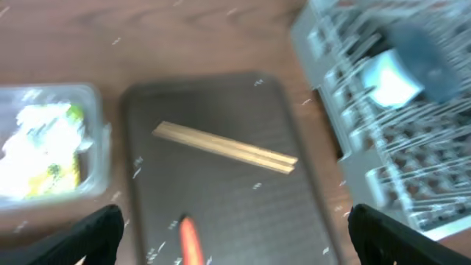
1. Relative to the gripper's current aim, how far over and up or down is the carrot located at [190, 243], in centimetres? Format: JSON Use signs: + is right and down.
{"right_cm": -6.5, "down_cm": 21.2}
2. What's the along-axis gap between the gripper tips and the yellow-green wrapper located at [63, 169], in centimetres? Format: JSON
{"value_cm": 19.7}
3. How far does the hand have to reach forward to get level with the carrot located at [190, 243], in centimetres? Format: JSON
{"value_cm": 16.0}
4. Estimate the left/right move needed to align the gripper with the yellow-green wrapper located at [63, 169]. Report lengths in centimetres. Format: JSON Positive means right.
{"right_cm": -23.7}
